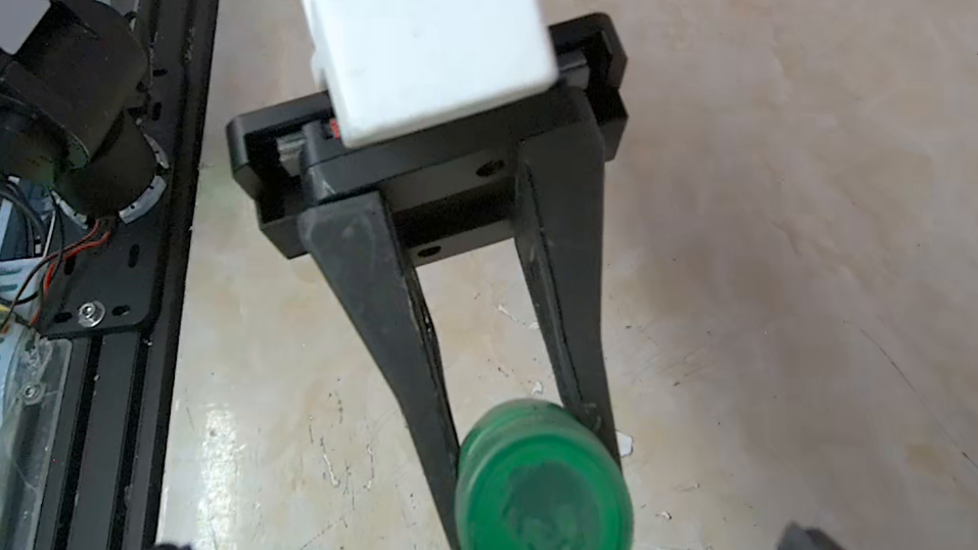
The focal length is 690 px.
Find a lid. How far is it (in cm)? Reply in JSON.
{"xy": [542, 528], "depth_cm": 12.8}
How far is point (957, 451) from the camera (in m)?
0.388
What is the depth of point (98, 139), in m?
0.380
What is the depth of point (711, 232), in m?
0.461
